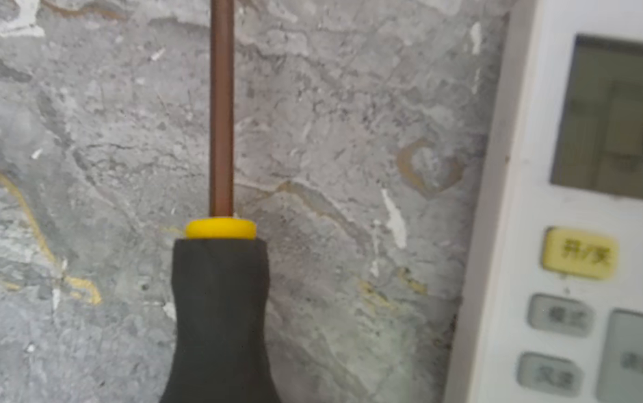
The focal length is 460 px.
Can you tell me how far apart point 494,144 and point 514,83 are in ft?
0.04

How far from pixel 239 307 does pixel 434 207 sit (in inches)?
2.12

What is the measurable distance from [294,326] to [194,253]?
3.7 centimetres

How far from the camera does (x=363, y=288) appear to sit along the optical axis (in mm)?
109

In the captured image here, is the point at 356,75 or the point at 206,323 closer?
the point at 206,323

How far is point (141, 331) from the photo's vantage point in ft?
0.34

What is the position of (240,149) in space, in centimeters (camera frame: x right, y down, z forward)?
(-2.0, -1.2, 10.9)

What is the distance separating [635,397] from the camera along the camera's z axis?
0.10 m

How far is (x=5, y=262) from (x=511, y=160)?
0.377 ft

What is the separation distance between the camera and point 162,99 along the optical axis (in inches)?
4.24

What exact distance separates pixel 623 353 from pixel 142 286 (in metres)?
0.10

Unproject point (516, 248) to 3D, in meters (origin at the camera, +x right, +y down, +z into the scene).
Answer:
(0.035, 0.009, 0.098)

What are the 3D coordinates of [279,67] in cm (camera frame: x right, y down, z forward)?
(-1.1, -2.9, 11.1)

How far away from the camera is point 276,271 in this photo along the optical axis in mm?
107

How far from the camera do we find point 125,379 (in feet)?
0.33

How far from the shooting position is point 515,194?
99mm

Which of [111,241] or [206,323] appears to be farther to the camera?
[111,241]

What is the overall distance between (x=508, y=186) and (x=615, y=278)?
0.02 m

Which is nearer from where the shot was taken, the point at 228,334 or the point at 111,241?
the point at 228,334

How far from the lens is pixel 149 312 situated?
10.3cm

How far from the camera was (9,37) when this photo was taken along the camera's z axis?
104 millimetres
